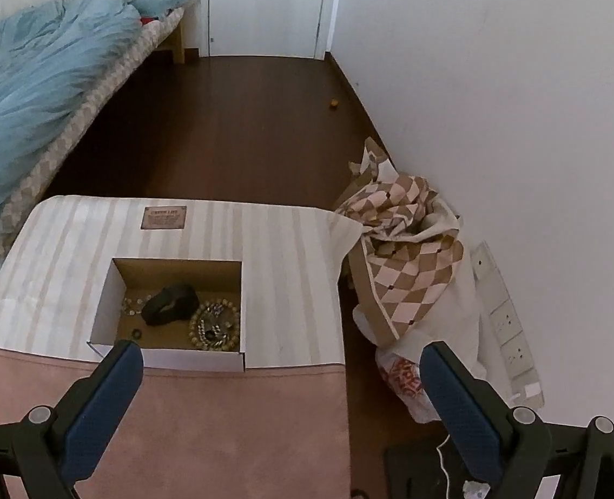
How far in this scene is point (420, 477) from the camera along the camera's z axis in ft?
2.196

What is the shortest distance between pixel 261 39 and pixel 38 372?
7.926ft

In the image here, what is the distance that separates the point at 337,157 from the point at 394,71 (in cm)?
46.7

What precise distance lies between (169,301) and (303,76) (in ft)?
6.676

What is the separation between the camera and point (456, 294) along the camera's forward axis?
2.605 feet

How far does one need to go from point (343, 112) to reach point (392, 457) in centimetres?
162.9

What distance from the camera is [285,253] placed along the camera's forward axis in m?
0.507

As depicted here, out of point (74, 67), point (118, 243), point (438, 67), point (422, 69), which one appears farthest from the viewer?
point (422, 69)

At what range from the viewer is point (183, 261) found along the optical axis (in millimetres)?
391

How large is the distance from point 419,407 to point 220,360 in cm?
58.9

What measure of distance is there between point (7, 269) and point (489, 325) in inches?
40.75

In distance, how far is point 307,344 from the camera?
42.0cm

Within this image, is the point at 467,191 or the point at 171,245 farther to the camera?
the point at 467,191

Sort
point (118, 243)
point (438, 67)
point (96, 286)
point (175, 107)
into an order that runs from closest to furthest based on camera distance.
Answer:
point (96, 286) < point (118, 243) < point (438, 67) < point (175, 107)

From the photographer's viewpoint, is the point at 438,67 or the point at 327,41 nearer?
the point at 438,67

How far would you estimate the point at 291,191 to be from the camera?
126.8cm

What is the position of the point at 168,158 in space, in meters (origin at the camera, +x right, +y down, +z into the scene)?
(-0.585, -0.388, 1.301)

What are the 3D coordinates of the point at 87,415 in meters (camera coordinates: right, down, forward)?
(-0.055, 0.043, 0.064)

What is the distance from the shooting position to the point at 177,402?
34.4 centimetres

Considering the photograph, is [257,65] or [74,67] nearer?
[74,67]

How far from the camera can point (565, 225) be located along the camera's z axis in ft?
1.692

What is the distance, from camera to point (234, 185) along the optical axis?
1.248 meters

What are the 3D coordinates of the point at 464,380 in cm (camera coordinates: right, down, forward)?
(4.7, 3.8, 8.5)
